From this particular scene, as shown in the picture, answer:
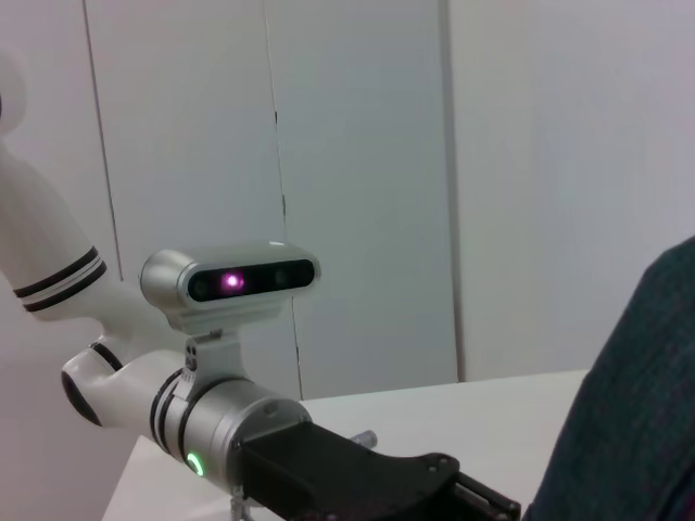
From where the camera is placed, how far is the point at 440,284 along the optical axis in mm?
1375

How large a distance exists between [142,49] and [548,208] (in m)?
0.866

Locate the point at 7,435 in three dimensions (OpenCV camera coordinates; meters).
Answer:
(-0.717, 0.357, 1.369)

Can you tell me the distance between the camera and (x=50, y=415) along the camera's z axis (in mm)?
1367

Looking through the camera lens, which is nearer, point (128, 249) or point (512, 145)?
point (512, 145)

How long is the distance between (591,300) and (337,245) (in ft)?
2.054

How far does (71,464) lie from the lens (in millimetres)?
1381

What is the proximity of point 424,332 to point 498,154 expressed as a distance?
1.494ft

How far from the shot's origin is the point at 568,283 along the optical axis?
2.944 feet

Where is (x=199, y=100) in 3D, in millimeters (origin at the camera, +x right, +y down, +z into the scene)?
(-313, -328, 1329)

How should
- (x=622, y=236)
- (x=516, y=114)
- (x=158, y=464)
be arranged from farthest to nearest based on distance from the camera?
(x=516, y=114), (x=622, y=236), (x=158, y=464)

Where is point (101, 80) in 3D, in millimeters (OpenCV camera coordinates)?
(-503, -362, 1318)

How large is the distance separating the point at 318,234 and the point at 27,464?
0.769 meters

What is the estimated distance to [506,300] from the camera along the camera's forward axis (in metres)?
1.102

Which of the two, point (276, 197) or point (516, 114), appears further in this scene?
point (276, 197)

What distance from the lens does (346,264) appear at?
1369mm

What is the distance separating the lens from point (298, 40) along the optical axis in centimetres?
132.5

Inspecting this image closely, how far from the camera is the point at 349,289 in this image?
1375mm

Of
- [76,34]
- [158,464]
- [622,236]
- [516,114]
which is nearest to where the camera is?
[158,464]

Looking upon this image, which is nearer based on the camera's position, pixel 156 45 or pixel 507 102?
pixel 507 102

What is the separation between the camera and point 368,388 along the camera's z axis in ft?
4.605

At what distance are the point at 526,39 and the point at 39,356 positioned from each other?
1.100 metres

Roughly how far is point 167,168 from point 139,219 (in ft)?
0.394
